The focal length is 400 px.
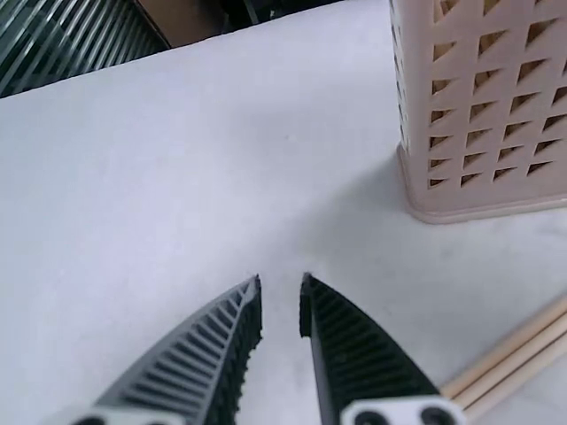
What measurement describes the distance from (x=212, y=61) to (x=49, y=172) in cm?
18.8

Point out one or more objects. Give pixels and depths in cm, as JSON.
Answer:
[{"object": "brown box", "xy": [181, 18], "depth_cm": 114.7}]

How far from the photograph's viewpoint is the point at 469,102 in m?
0.17

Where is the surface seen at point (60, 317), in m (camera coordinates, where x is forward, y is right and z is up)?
(0.276, -0.154, -0.072)

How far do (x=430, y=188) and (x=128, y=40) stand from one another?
92.6 cm

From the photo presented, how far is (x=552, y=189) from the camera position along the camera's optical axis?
0.21 metres

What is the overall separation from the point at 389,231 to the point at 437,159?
5.4 cm

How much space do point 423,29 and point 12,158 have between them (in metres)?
0.41

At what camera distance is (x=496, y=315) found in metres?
0.20

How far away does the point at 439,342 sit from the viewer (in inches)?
7.90

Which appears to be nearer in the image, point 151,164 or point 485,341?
point 485,341

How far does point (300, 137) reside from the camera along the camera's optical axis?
309mm

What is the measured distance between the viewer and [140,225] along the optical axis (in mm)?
304

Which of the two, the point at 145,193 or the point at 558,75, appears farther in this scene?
the point at 145,193

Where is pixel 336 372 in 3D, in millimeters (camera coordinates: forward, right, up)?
(91, 12, -36)

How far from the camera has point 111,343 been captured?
0.830 ft

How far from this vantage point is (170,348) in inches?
3.75

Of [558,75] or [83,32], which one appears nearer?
[558,75]
